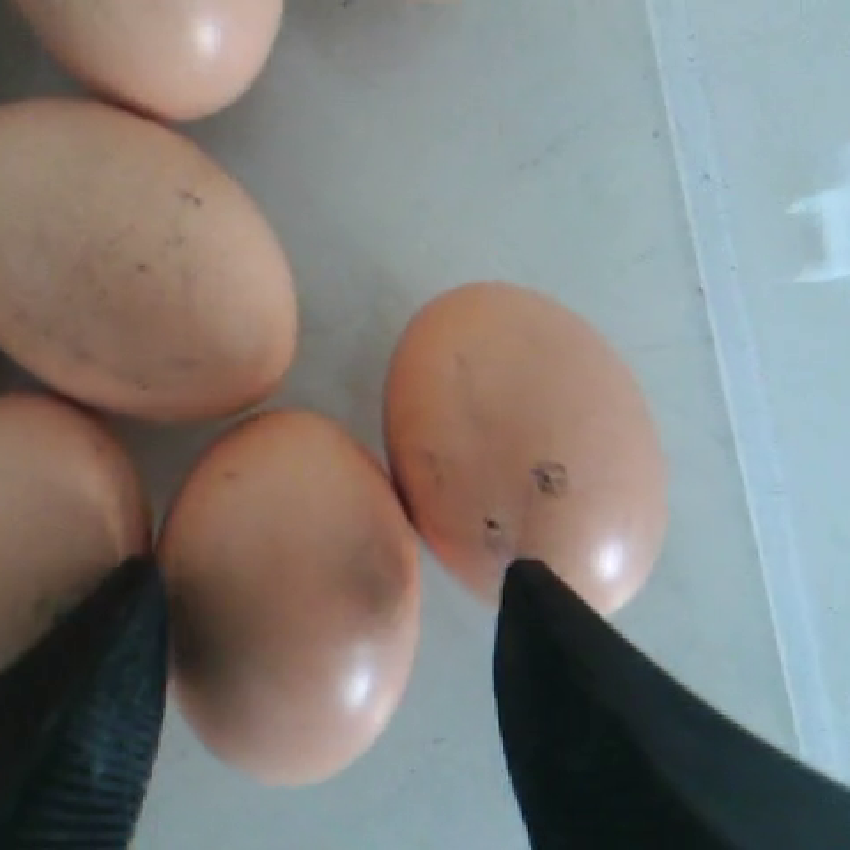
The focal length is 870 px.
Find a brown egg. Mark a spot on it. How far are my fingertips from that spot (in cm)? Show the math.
Where the fingertips would meet: at (338, 620), depth ≈ 12.0 cm
Brown egg: at (293, 594), depth ≈ 12.5 cm
Forward = object depth - fingertip depth = 12.5 - 12.0 = 0.5 cm
Right of the fingertips ≈ -0.6 cm
Down from the fingertips ≈ -0.2 cm
Distance = √(forward² + right² + down²) = √(0.5² + (-0.6)² + (-0.2)²) = 0.8 cm
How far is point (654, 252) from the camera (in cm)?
17.5
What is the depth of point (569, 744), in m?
0.091
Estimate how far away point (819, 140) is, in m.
0.180
